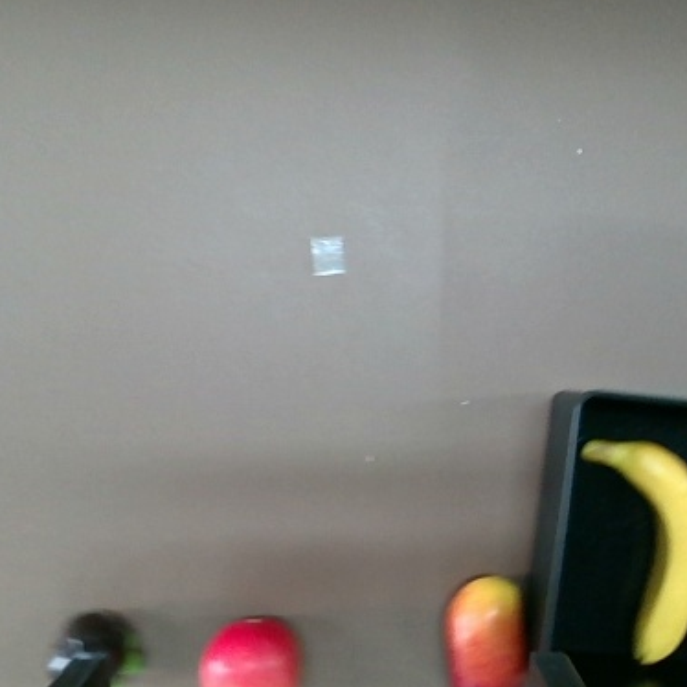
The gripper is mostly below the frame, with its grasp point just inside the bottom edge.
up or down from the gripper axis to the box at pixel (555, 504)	down
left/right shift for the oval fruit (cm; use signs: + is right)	10.0
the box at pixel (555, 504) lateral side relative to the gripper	right
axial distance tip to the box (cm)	36.4
